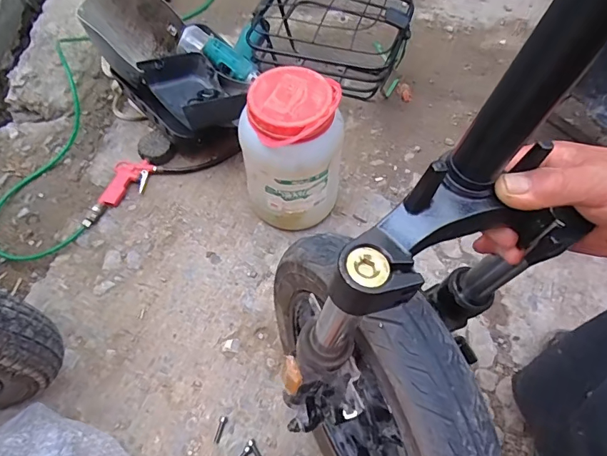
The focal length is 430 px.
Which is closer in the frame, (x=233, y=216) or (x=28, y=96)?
(x=233, y=216)

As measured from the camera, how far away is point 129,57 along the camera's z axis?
962 millimetres

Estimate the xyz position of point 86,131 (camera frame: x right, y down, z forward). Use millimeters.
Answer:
(-512, -227, 1016)

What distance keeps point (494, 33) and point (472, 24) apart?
70mm

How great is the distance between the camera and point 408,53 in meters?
1.175

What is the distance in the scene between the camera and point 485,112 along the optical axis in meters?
0.223

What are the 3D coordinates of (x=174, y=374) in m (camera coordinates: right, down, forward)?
(-0.211, 0.240, 0.704)

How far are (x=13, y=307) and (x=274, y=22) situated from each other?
91.0 centimetres

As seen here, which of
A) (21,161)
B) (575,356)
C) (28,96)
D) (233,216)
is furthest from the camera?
(28,96)

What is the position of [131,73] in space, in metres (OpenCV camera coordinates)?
(-0.350, -0.314, 0.873)

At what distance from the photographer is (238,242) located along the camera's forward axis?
840mm

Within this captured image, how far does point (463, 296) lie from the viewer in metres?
0.382

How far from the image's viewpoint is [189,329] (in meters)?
0.744

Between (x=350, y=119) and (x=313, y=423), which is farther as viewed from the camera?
(x=350, y=119)

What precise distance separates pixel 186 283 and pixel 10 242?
380mm

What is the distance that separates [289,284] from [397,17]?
726 mm

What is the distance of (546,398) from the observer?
0.584m

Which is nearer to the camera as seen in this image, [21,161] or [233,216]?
[233,216]

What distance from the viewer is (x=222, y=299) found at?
2.538 ft

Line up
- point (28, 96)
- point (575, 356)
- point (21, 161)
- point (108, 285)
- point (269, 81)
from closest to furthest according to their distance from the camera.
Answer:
point (575, 356) < point (269, 81) < point (108, 285) < point (21, 161) < point (28, 96)

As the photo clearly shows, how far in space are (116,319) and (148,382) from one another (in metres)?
0.134

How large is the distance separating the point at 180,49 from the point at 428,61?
65.2cm

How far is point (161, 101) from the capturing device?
0.891 m
